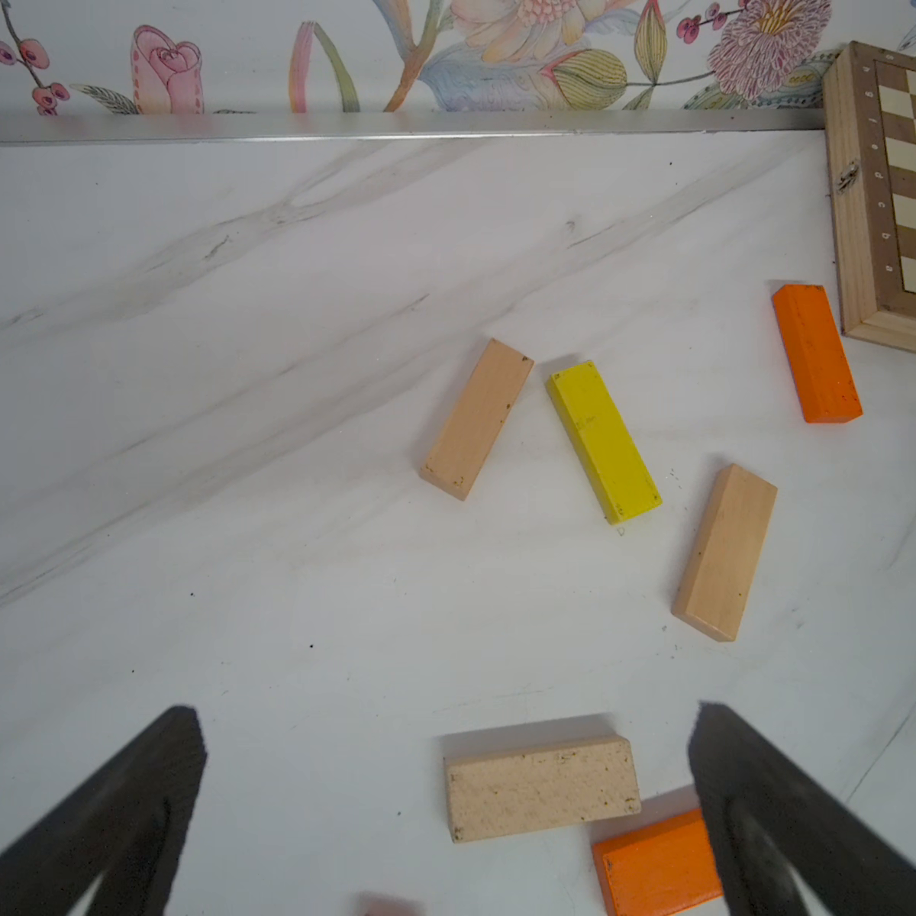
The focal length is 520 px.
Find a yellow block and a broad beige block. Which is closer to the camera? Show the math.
Yellow block: pixel (606, 449), depth ≈ 29.1 cm
Broad beige block: pixel (566, 784), depth ≈ 23.6 cm
Comparison: 23.6 < 29.1
Closer to the camera: broad beige block
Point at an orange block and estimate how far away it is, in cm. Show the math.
Pixel: (804, 316)
Edges: (794, 284), (836, 422)
Apparent size = √((836 - 794)² + (422 - 284)²) = 144 px
True size ≈ 9.1 cm
Depth = focal length × true size / apparent size = 520 × 9.1 / 144 = 32.9 cm
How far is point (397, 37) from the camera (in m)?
0.356
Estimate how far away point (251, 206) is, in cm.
33.5
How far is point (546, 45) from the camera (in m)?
0.376
